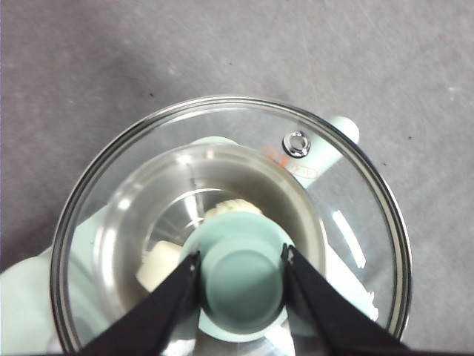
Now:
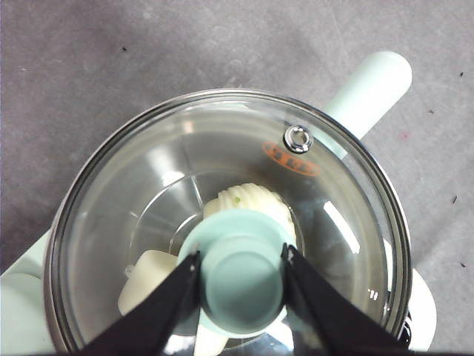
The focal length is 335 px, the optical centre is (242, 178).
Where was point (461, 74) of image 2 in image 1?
[409, 137]
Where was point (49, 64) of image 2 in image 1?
[92, 99]
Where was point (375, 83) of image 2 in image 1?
hidden
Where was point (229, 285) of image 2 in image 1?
moved
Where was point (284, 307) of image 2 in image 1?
moved
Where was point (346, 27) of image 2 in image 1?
[322, 95]
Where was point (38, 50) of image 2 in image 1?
[85, 89]
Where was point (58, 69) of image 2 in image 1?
[99, 104]
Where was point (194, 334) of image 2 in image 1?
moved
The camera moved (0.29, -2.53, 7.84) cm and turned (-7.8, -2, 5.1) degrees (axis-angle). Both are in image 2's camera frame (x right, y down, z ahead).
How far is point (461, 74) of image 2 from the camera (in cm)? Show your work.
In image 1: (409, 137)
Lens distortion: small
Without the rotation = (409, 137) rotated by (7.8, 2, -5.1) degrees = (423, 72)
Parallax in x = 423 − 461 = -38 px
Pixels from centre = 423 − 242 = 181 px
Depth = (focal length × move right − pixels from centre × move ahead) ÷ parallax = (335 × 0.29 − 181 × 7.84) ÷ (-38) = (97.15 − 1419.04) ÷ (-38) = -1321.89 ÷ (-38) = 34.8 cm
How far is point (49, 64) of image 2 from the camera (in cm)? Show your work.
In image 1: (92, 99)
Lens distortion: small
Without the rotation = (92, 99) rotated by (7.8, 2, -5.1) degrees = (92, 64)
Parallax in x = 92 − 49 = 43 px
Pixels from centre = 92 − 242 = -150 px
Depth = (focal length × move right − pixels from centre × move ahead) ÷ parallax = (335 × 0.29 − (-150) × 7.84) ÷ 43 = (97.15 − (-1176)) ÷ 43 = 1273.15 ÷ 43 = 29.6 cm
